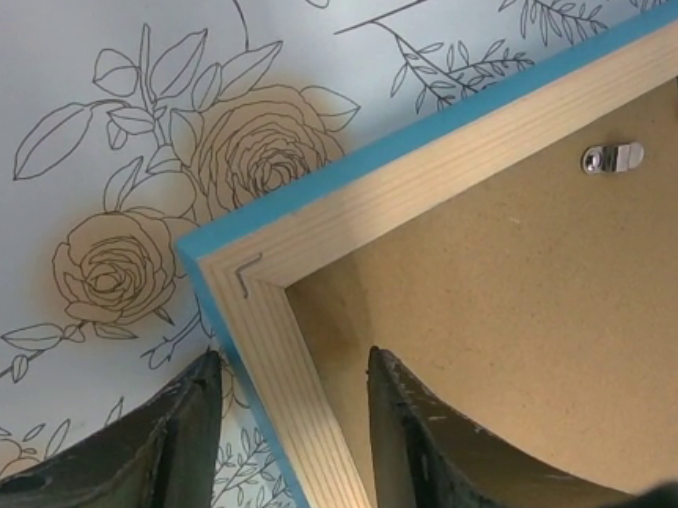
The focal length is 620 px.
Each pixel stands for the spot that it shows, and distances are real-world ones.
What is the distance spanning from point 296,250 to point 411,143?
3.8 centimetres

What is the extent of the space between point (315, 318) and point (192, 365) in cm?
3.2

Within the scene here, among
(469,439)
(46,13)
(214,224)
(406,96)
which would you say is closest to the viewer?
(469,439)

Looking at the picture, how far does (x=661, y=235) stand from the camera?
7.94 inches

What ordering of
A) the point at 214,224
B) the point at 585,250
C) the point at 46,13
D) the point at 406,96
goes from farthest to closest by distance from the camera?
the point at 585,250
the point at 406,96
the point at 214,224
the point at 46,13

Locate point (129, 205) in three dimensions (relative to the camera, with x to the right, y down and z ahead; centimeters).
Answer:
(-4.6, -1.1, 13.2)

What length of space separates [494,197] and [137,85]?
93mm

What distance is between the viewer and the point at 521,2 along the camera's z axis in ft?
0.556

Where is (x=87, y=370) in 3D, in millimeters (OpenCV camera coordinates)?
(-57, 26, 135)

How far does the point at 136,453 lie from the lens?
82mm

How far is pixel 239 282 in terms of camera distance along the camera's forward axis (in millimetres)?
126

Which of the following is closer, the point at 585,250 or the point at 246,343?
the point at 246,343

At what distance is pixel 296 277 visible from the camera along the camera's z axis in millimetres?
132

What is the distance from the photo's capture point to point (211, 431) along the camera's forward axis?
0.406 feet

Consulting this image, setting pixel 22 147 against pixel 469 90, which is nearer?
pixel 22 147

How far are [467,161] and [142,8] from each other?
0.257 ft

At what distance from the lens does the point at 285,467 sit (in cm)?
15.3

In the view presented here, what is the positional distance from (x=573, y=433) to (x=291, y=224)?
13.3 cm

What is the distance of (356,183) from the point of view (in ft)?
0.441

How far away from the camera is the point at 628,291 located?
20.1cm

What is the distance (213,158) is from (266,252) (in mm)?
27

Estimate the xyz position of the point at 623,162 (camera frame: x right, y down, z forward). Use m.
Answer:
(0.081, -0.026, 0.182)

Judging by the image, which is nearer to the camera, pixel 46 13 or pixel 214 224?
pixel 46 13
